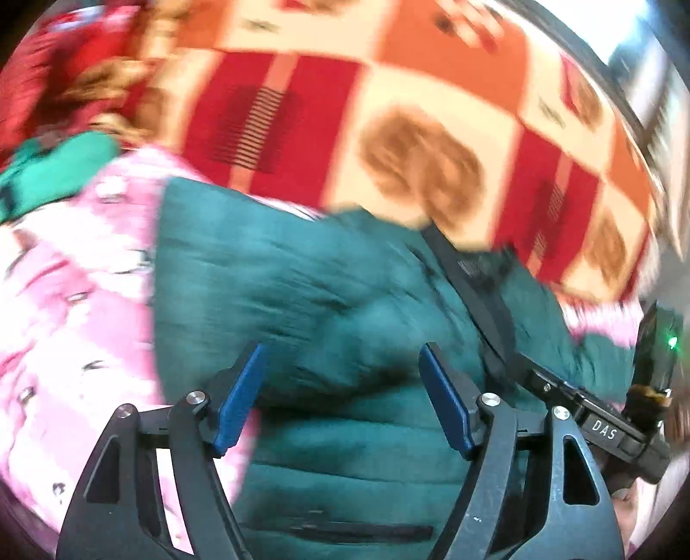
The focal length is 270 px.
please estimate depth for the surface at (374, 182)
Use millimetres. 356 mm
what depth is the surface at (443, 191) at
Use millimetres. 359 mm
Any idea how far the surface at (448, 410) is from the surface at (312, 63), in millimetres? 447 mm
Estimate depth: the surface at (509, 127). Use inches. 12.2 in
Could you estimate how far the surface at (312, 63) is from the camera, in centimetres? 30.2 cm
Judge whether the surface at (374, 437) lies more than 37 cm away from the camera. no
